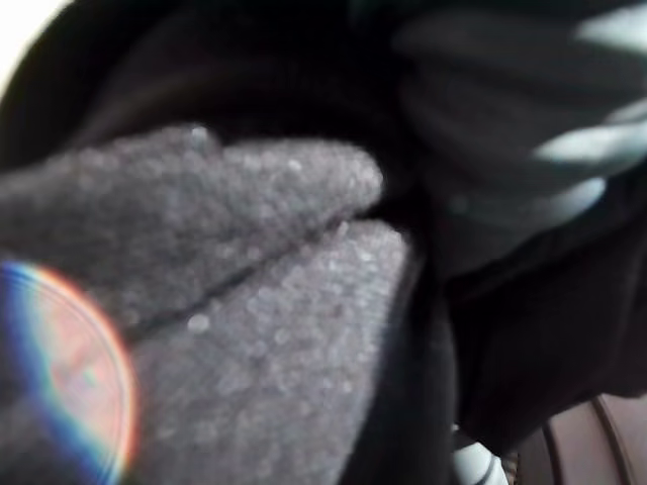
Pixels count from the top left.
Query: what's the real distance point 57,62 to point 610,167
Result: around 130 mm
Query: Find the depth of point 57,62.
Result: around 83 mm
Query: Point 32,348 or point 68,38, farther from camera?
Result: point 68,38
